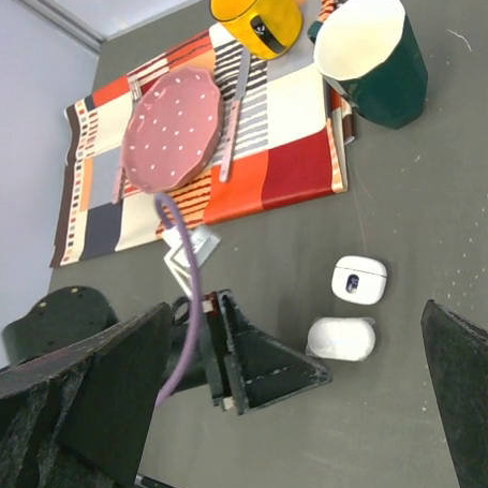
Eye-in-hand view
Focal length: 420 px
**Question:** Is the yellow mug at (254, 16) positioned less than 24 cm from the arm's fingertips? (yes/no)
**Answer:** no

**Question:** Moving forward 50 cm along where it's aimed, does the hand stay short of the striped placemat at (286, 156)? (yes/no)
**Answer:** no

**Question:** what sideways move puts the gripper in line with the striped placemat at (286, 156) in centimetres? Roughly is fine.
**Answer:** My estimate is 2 cm left.

